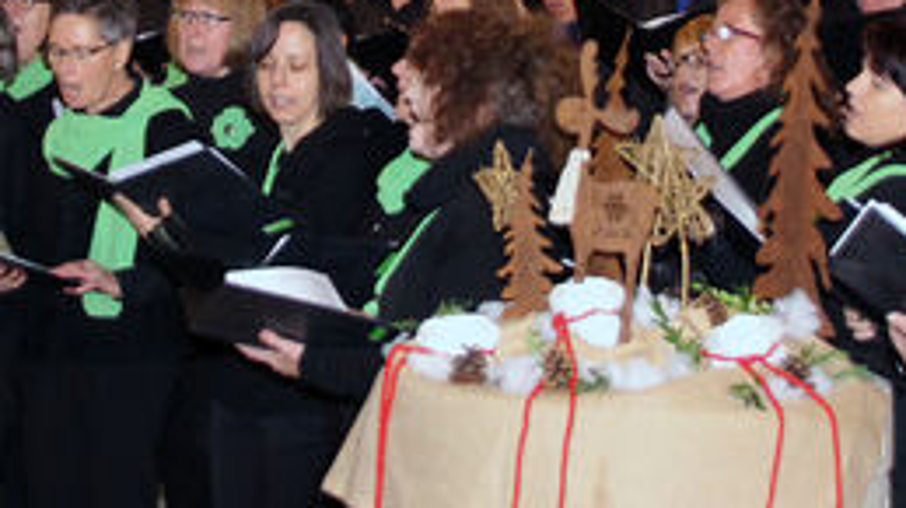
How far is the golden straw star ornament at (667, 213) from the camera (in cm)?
370.5
